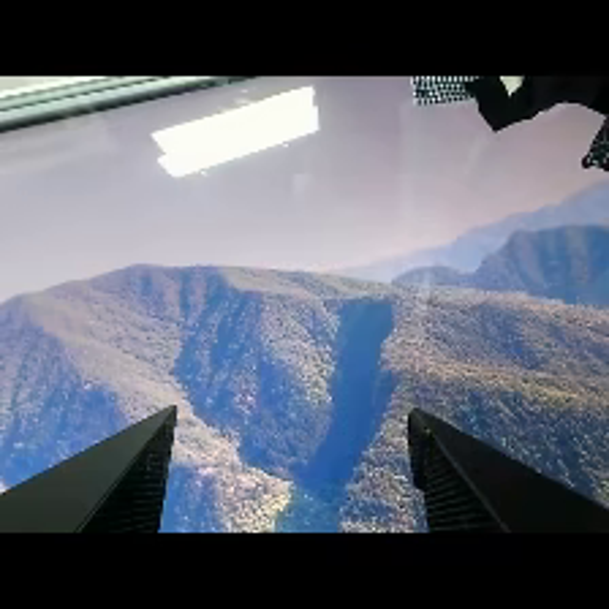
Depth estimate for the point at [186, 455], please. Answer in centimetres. roughly 46.3 cm
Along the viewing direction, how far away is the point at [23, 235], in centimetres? roughly 56.0 cm
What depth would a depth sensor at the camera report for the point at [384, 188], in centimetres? roughly 67.1 cm
